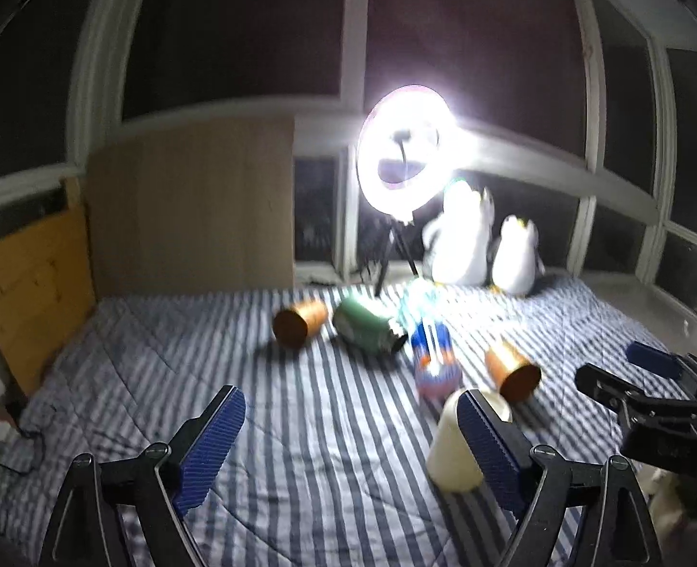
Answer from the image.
Q: Which is closer to the camera if you compare the cup at pixel x=452, y=452 and point x=446, y=71?
A: cup at pixel x=452, y=452
Q: Camera distance of the bedspread at pixel x=302, y=435, in millimetres? Digits only.
A: 322
Q: What depth would a depth sensor at the camera report for point x=409, y=519, in millimetres? Digits only.
A: 221
